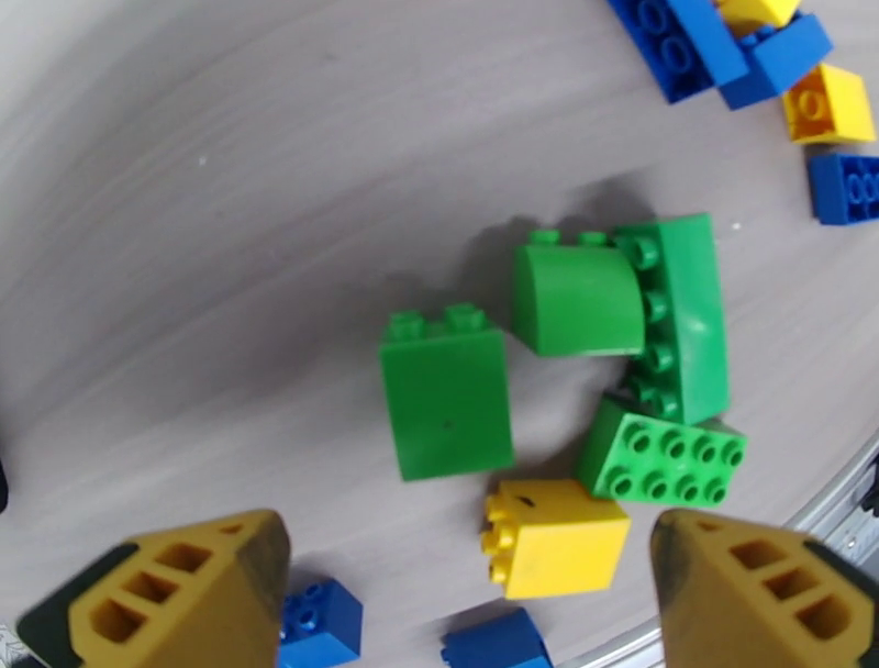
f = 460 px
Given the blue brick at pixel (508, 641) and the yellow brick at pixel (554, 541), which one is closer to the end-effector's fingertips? the yellow brick
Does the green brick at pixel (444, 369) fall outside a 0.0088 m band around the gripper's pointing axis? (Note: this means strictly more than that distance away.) yes
